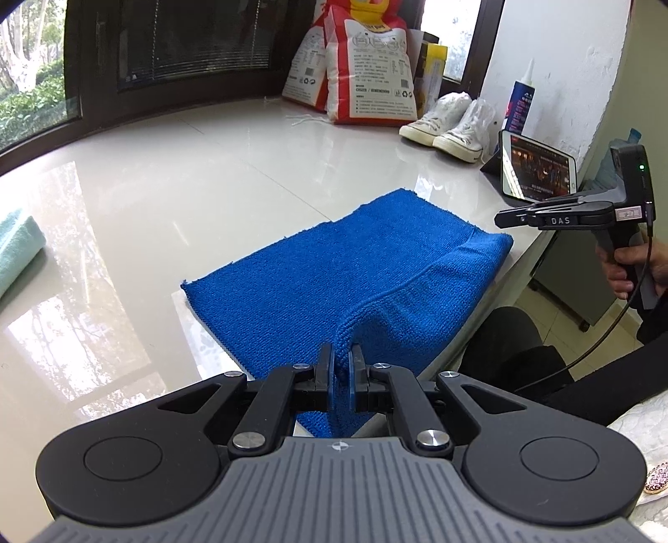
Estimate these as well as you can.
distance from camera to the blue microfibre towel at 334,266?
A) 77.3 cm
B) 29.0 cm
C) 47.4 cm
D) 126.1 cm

B

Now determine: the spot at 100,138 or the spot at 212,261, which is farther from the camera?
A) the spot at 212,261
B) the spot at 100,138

B

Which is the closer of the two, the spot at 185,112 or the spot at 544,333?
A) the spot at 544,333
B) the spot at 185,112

B

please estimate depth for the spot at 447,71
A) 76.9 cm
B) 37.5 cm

A

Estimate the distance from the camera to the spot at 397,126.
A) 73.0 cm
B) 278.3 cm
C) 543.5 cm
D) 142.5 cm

A

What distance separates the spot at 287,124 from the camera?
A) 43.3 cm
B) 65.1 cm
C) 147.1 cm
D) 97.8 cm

B

